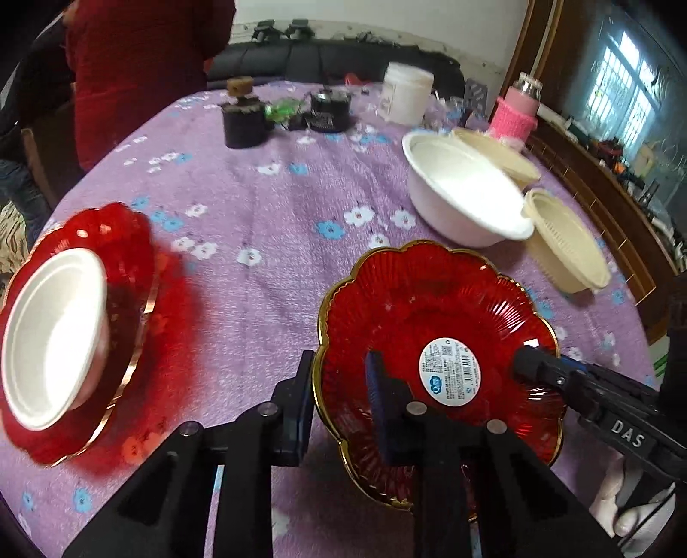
> State how much farther from the camera the spot at pixel (263, 210) is than the spot at pixel (547, 399). Roughly is fine.
About 10 centimetres.
> Please compare the spot at pixel (502, 348) and the spot at pixel (541, 142) and say which is nearer to the camera.
The spot at pixel (502, 348).
> Tell me whether the spot at pixel (455, 335) is closer to the camera than the spot at pixel (177, 251). Reply YES or NO.
YES.
